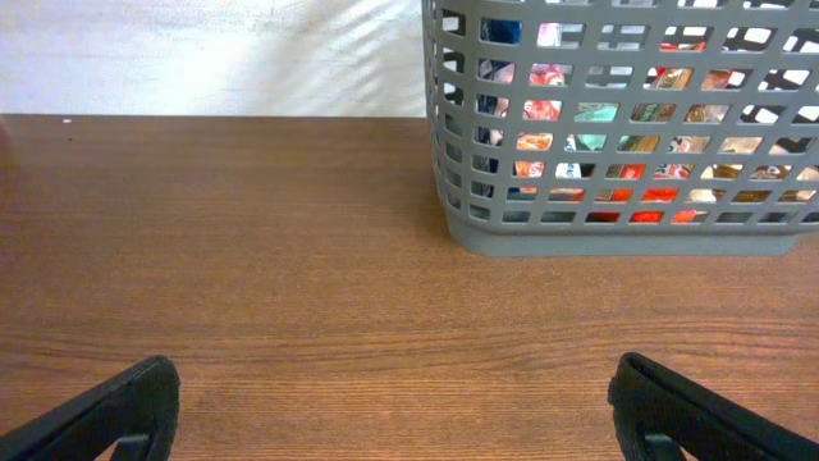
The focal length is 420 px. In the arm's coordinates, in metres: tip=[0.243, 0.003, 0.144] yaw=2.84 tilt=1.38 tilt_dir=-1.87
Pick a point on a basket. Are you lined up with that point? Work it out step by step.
Basket: pixel (623, 110)
Spot straight below the gripper: below the image
Offset right in the image ≈ 0.136 m
Offset up in the image ≈ 0.203 m
Image right, in the arm's axes = (cos(yaw), sin(yaw)) = (cos(2.84), sin(2.84)) = (-0.955, 0.297)
Image up, in the arm's axes = (-sin(yaw), cos(yaw)) = (-0.297, -0.955)
Move = offset right * image right + offset up * image up = 0.136 * (-0.955, 0.297) + 0.203 * (-0.297, -0.955) = (-0.190, -0.153) m
New position = tip + move = (0.243, 0.003) + (-0.190, -0.153) = (0.053, -0.150) m
Distance to move = sqrt((-0.190)^2 + (-0.153)^2) = 0.244 m
Lined up (within 0.02 m)? 0.244 >= 0.02, so no
